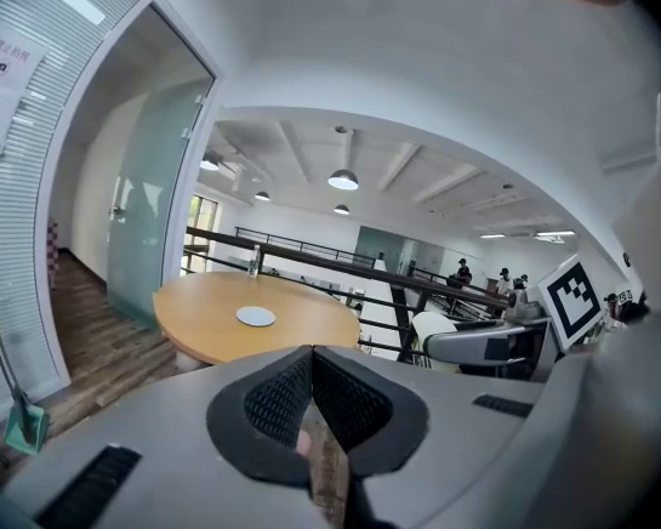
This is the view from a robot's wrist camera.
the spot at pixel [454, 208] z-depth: 5.88 m
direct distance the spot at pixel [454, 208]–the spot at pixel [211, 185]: 8.09 m
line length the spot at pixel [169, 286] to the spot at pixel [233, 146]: 5.00 m
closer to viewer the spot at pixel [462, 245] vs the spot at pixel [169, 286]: The spot at pixel [169, 286]
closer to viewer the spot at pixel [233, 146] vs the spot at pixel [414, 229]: The spot at pixel [233, 146]
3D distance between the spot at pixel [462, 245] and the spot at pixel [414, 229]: 2.16 m
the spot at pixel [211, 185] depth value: 4.40 m
